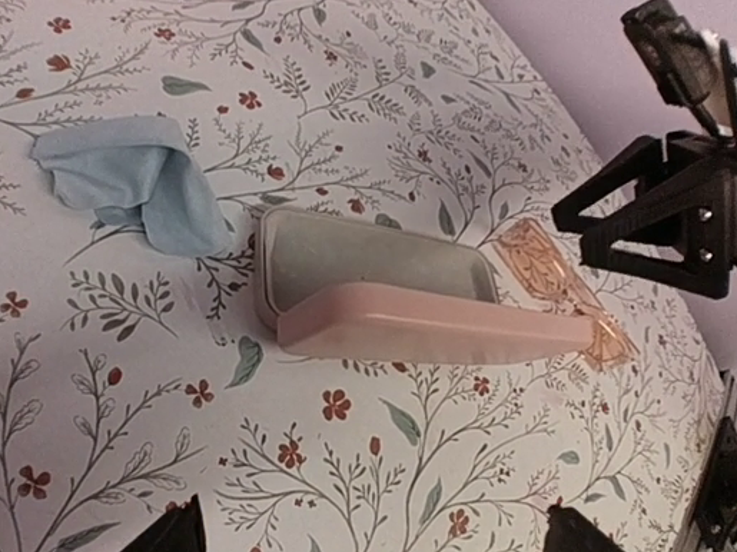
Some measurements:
Which object, the point at x=261, y=461 or the point at x=600, y=431, has more distance to the camera? Reply in plain English. -> Of the two, the point at x=261, y=461 and the point at x=600, y=431, the farther is the point at x=600, y=431.
Tell me how far into the scene the point at x=243, y=424 sits, measured from the camera. [centimeters] No need to be exact. Reply in plain English. -> The point at x=243, y=424 is at a depth of 21 cm.
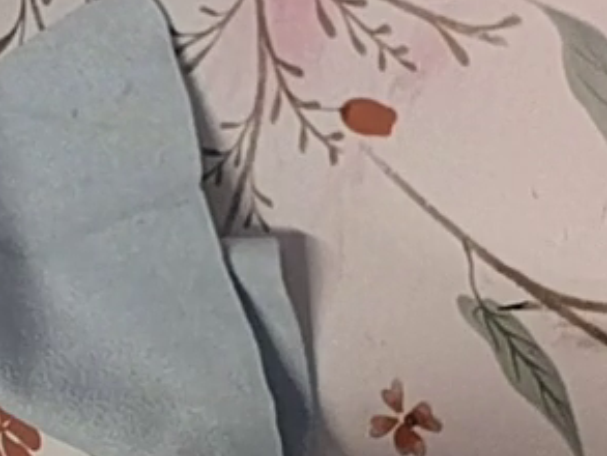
Tell me how far into the scene the point at x=392, y=110 sits, measured from the camera. [centimeters] No need to be exact. Reply in plain English. -> The point at x=392, y=110 is at a depth of 10 cm.
